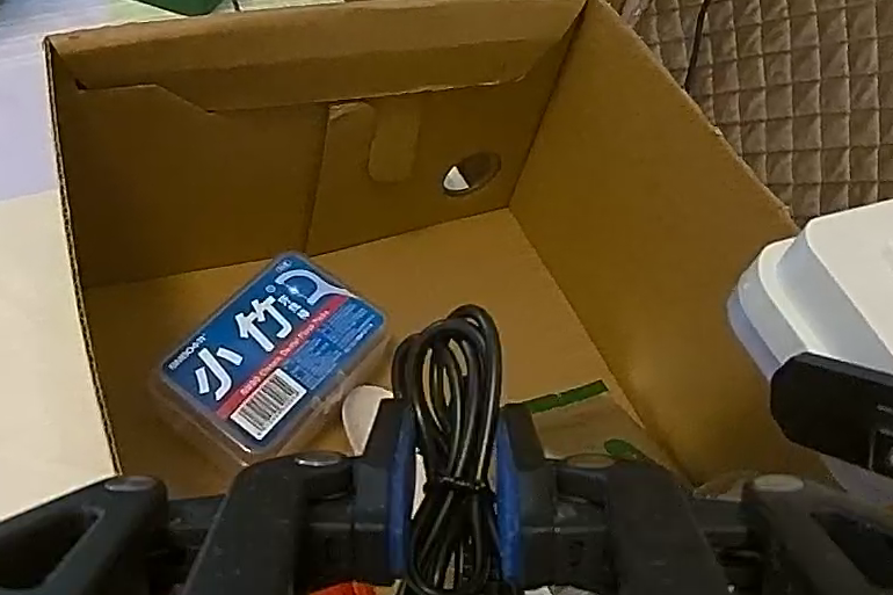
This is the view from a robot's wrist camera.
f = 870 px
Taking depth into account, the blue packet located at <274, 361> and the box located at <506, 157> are 150 mm apart.
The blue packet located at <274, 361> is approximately 56 mm in width.
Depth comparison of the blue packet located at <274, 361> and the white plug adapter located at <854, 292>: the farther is the blue packet.
